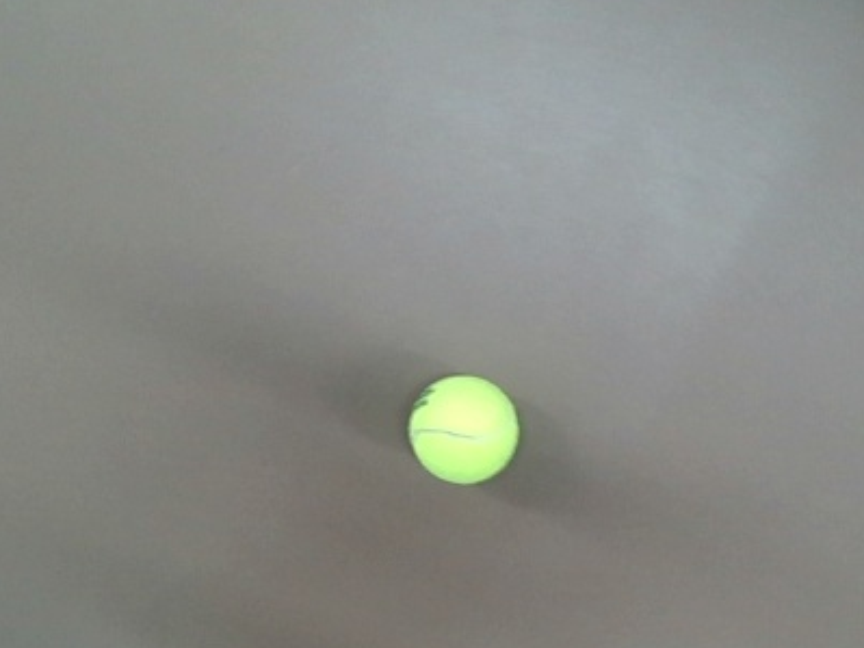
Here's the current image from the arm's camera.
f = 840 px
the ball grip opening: 6.5 centimeters
